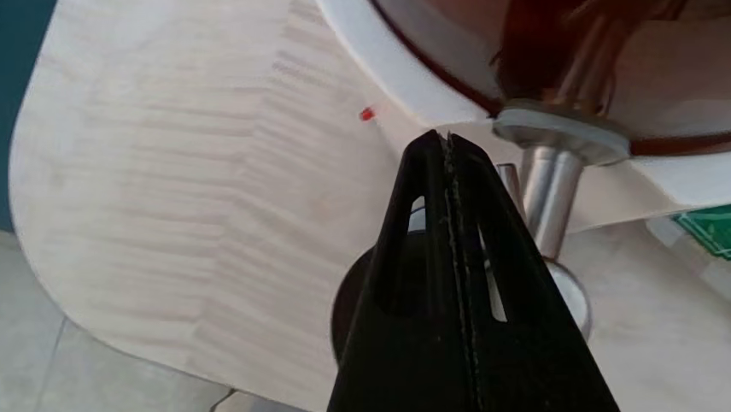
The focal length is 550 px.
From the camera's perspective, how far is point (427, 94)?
142 mm

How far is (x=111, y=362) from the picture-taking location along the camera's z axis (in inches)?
49.46

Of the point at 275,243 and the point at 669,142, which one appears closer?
the point at 669,142

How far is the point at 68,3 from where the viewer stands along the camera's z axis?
1.433ft

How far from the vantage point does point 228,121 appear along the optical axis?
40.7cm

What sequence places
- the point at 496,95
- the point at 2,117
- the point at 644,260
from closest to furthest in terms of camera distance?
the point at 496,95 → the point at 644,260 → the point at 2,117

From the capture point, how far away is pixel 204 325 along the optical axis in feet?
1.30

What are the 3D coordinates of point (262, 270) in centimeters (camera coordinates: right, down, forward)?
(-7.2, 4.5, 39.3)

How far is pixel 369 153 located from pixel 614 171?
25.0 cm

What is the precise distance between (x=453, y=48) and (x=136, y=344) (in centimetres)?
36.1

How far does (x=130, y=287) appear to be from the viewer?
40.8cm

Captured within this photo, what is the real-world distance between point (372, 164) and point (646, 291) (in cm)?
20.1

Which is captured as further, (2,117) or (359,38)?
(2,117)

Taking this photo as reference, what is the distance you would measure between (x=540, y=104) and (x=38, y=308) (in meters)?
1.44

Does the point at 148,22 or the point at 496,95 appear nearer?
the point at 496,95

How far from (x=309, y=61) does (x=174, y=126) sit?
0.367 feet

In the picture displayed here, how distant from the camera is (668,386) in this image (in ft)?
1.14

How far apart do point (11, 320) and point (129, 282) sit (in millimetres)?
1126

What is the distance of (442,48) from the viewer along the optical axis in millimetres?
128

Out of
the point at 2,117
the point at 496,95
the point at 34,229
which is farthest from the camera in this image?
the point at 2,117

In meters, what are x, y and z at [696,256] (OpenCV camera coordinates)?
(0.185, 0.028, 0.299)

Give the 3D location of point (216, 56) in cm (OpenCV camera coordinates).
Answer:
(-11.2, -11.2, 41.4)

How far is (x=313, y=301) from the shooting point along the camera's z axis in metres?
0.39
